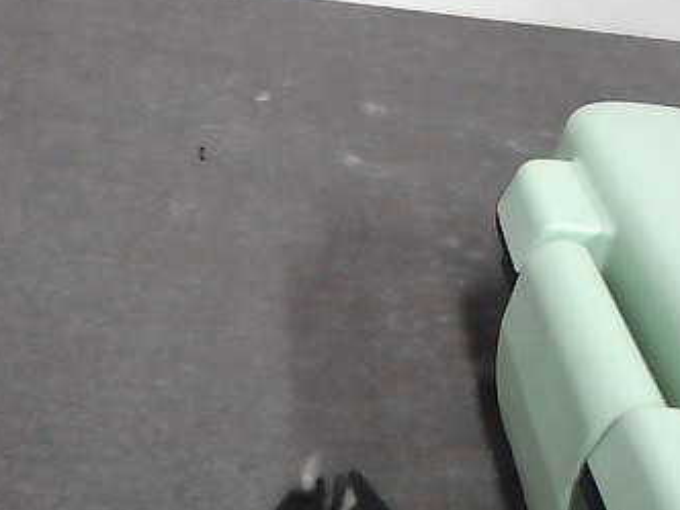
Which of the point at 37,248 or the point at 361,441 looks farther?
the point at 37,248

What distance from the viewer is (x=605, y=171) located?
0.981ft

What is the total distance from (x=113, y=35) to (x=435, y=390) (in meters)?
0.35

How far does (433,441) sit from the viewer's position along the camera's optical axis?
11.90 inches

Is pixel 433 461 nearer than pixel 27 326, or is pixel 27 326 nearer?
pixel 433 461

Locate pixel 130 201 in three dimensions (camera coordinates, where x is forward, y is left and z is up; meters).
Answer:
(0.405, 0.091, 0.023)

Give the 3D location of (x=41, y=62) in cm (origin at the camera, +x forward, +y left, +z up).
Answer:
(51.9, 16.5, 10.7)

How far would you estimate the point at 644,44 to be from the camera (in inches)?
28.10

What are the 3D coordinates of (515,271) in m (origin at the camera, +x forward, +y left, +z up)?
(0.293, -0.055, -0.005)

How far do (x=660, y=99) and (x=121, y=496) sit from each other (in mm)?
474

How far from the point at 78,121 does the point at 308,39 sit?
0.20 m

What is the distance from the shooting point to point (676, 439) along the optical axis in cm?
19.9

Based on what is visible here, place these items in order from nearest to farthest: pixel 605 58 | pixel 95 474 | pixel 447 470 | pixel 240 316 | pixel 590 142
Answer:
1. pixel 95 474
2. pixel 447 470
3. pixel 590 142
4. pixel 240 316
5. pixel 605 58

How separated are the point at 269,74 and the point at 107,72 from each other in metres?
0.09

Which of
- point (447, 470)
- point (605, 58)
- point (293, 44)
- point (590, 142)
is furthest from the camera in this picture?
point (605, 58)

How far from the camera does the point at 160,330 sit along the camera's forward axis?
332mm

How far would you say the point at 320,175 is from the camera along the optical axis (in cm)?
45.2

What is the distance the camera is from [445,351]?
1.132 ft

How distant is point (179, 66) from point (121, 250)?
0.21m

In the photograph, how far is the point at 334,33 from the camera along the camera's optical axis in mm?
633

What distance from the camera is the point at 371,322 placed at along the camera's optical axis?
35.4 centimetres

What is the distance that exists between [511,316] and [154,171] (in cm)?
20.8
